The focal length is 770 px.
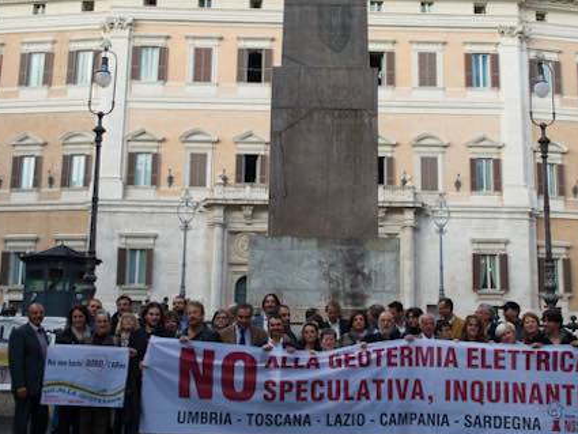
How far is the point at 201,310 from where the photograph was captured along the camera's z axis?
697 centimetres

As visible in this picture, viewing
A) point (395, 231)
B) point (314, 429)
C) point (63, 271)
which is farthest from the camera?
point (395, 231)

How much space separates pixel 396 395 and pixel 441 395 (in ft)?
1.28

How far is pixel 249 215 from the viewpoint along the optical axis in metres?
29.2

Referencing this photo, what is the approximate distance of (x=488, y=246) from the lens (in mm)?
29291

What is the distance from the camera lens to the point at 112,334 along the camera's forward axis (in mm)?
7255

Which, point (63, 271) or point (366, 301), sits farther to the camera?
point (63, 271)

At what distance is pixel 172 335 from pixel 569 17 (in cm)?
2947

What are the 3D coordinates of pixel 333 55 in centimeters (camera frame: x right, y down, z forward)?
(55, -199, 936)

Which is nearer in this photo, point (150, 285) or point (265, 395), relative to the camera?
point (265, 395)

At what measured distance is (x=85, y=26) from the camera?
32.3 meters

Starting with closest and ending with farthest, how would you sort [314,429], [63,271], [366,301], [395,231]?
[314,429] → [366,301] → [63,271] → [395,231]

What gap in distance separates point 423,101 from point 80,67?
14112 millimetres

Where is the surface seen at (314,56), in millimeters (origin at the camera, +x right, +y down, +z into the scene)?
(318, -1972, 9356)

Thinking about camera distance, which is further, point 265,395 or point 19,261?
point 19,261

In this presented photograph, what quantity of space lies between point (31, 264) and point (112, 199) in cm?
1100

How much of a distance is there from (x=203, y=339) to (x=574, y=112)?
2762 cm

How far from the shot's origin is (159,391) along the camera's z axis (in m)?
6.77

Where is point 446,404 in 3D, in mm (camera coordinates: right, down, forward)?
(1366, 1623, 6629)

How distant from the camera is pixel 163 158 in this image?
30.5 m

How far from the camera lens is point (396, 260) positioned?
8.48 m

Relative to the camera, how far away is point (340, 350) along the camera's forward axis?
6.76m

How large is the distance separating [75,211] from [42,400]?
80.3ft
